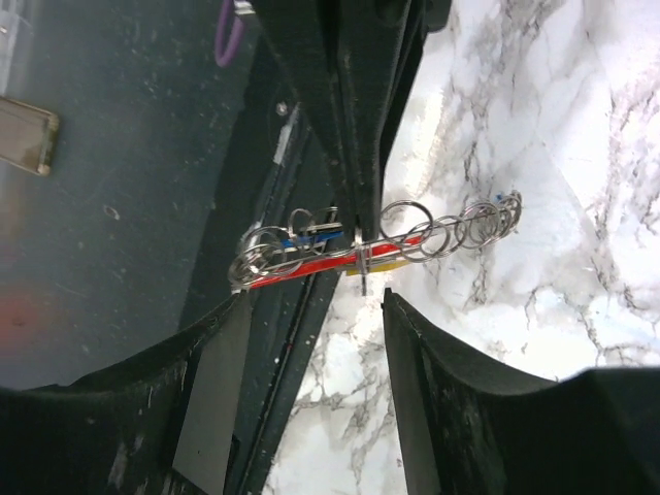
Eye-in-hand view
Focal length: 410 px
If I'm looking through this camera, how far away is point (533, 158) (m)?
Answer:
0.298 m
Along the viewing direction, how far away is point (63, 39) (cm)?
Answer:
49.2 cm
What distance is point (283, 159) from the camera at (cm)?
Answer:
37.7 cm
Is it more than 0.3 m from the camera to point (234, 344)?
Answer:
no
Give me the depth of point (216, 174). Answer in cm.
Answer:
40.7 cm
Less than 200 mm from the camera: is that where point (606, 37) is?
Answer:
no
